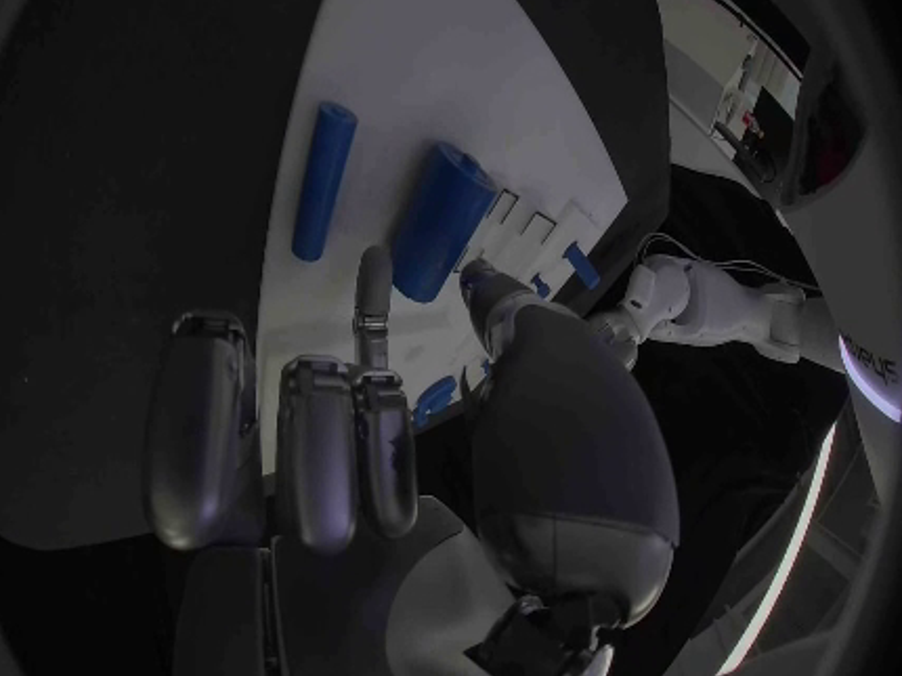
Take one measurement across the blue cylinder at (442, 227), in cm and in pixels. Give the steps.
Real size ≈ 3.1 cm
Opposite edges: (407, 210), (469, 241)
Size in pixels = sqrt((469 - 407)^2 + (241 - 210)^2) = 69 px
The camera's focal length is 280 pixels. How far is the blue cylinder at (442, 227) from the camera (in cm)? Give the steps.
Depth = focal length * real size / size in pixels = 280 * 3.1 / 69 = 12.6 cm
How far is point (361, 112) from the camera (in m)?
0.098
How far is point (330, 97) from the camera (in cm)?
8.8
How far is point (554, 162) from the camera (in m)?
0.174
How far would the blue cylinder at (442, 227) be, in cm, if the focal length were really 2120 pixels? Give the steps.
Depth = focal length * real size / size in pixels = 2120 * 3.1 / 69 = 95.2 cm
